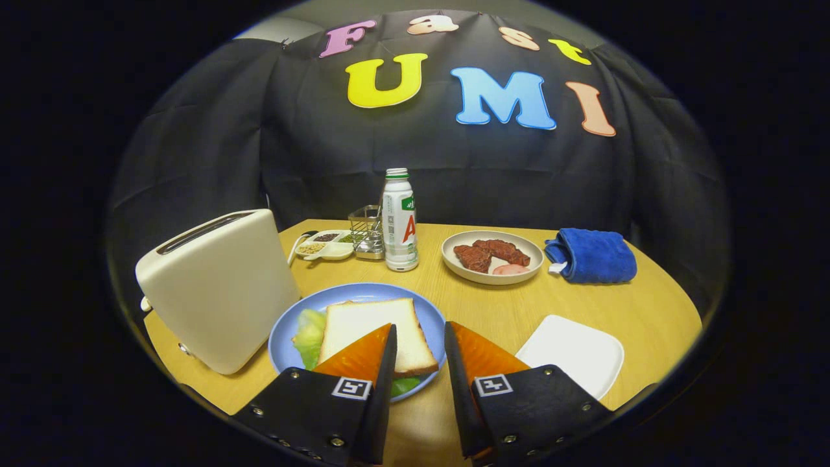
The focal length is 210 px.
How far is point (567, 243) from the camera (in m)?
0.330
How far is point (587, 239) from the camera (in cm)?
32.2
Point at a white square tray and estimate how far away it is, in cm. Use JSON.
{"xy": [574, 353], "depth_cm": 14.4}
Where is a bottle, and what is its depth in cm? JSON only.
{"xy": [399, 220], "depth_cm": 34.0}
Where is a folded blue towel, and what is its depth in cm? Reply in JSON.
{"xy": [591, 255], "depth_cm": 27.7}
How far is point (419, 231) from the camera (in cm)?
58.8
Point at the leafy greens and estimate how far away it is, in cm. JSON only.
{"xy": [310, 334], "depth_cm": 17.0}
